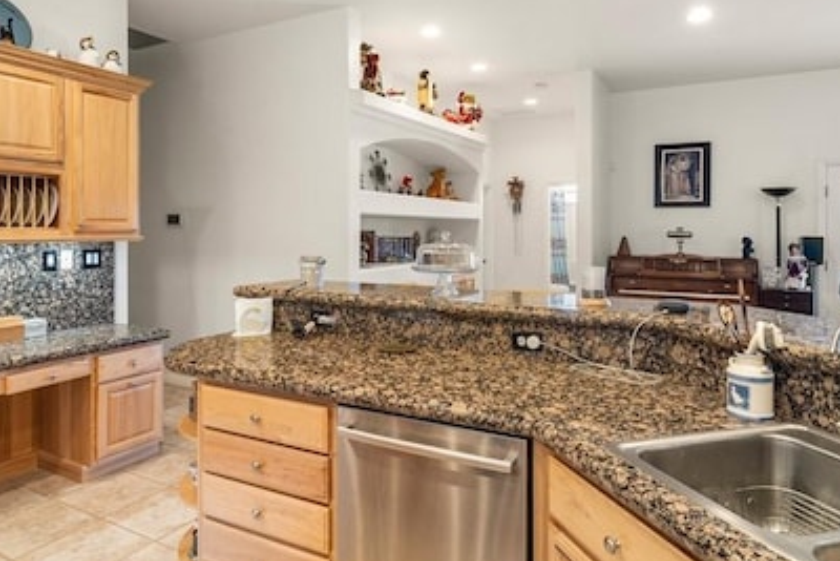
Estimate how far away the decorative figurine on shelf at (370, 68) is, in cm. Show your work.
Edges: (371, 44), (371, 93)
True size ≈ 35.9 cm
Apparent size = 93 − 44 = 49 px
Focal length ≈ 590 px
Distance from the camera = focal length × true size / apparent size = 590 × 35.9 / 49 = 432.3 cm
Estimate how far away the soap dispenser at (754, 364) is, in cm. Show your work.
Edges: (759, 320), (748, 420)
True size ≈ 25.4 cm
Apparent size = √((759 − 748)² + (420 − 320)²) = 101 px
Distance from the camera = focal length × true size / apparent size = 590 × 25.4 / 101 = 148.4 cm
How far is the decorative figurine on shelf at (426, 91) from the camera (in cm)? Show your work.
Edges: (426, 69), (426, 113)
True size ≈ 38.0 cm
Apparent size = 113 − 69 = 44 px
Distance from the camera = focal length × true size / apparent size = 590 × 38.0 / 44 = 509.5 cm
